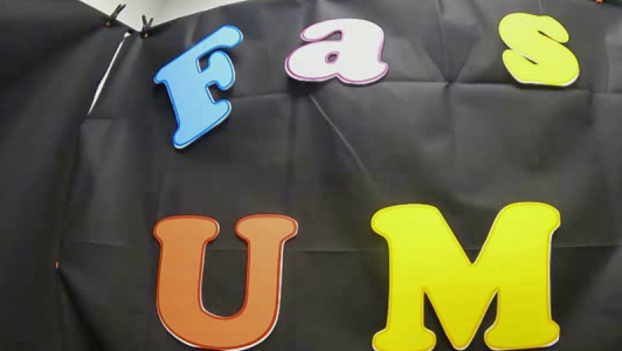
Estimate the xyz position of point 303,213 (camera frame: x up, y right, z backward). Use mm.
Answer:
(-86, -15, -738)

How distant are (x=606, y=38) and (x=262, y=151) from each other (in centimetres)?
97.0

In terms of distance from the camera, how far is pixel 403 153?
730 millimetres

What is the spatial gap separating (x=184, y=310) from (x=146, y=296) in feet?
0.40

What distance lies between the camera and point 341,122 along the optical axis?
80.7cm

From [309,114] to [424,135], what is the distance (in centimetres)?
26.6

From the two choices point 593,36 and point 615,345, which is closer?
point 615,345

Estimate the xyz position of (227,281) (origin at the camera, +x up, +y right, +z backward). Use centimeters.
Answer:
(-23.8, -17.5, -71.5)

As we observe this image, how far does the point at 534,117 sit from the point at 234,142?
0.67m

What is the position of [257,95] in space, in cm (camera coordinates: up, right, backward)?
(23.0, -13.4, -90.7)

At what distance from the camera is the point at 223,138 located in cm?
87.5

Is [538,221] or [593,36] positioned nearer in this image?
[538,221]

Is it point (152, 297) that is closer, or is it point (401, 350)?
point (401, 350)

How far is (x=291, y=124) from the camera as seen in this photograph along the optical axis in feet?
2.76

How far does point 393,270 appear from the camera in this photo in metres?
0.63

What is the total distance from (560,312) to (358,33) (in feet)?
2.87

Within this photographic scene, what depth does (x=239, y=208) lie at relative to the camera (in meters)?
0.78

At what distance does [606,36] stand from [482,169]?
632 millimetres

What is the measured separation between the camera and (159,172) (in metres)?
0.89

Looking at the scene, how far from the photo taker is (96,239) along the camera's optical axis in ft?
2.64

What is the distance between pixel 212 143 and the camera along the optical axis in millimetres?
879
